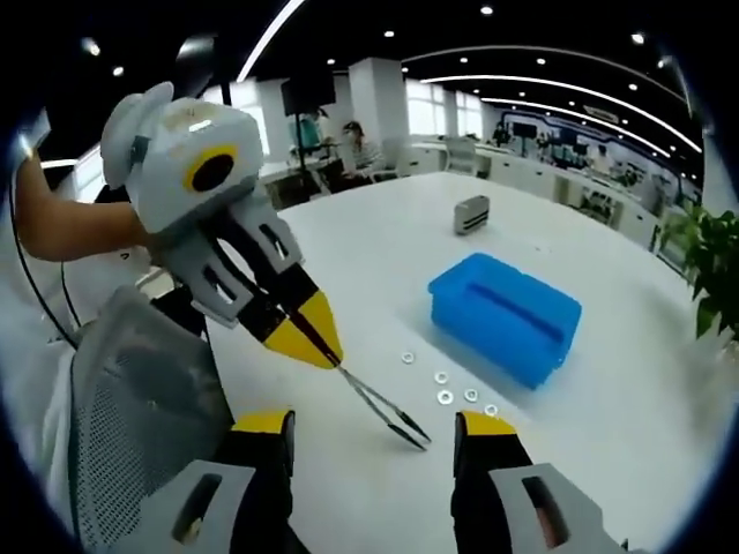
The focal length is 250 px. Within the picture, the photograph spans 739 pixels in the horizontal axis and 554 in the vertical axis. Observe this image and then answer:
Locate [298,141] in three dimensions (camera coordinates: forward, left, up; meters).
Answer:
(1.514, 0.559, 1.151)

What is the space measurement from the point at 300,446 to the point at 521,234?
0.58m

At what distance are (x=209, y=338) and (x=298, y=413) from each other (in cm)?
19.2

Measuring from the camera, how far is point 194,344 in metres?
0.26

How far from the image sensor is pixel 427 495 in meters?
0.14

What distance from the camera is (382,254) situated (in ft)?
1.43

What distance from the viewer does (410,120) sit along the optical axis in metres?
4.46

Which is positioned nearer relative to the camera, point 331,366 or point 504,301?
point 331,366

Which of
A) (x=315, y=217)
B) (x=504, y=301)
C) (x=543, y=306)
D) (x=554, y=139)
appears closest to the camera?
(x=543, y=306)

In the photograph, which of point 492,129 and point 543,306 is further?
point 492,129

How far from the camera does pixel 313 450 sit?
17.8 cm

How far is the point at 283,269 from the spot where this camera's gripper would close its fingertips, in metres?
0.10

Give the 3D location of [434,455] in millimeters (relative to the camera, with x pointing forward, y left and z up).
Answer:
(169, -52, -136)

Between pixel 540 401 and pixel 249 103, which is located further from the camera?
pixel 249 103

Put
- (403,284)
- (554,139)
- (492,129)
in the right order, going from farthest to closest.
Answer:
1. (492,129)
2. (554,139)
3. (403,284)

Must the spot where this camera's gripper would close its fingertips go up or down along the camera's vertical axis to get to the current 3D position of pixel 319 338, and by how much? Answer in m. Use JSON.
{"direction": "up", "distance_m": 0.034}

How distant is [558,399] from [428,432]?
14.6cm

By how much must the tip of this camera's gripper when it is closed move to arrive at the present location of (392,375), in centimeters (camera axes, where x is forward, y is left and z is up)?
(11.4, -1.5, -2.1)

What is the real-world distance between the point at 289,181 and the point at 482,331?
8.530ft

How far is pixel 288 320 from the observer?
134 mm

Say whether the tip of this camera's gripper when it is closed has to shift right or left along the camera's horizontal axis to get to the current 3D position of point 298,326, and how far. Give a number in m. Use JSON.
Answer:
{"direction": "left", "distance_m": 0.050}

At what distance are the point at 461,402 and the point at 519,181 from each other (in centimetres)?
267.6

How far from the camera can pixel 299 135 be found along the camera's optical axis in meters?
1.50

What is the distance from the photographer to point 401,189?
80.0cm

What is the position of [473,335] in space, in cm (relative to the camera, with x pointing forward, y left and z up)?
(24.3, -10.8, -4.4)

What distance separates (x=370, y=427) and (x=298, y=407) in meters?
0.07

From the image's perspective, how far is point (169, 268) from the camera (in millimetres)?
99
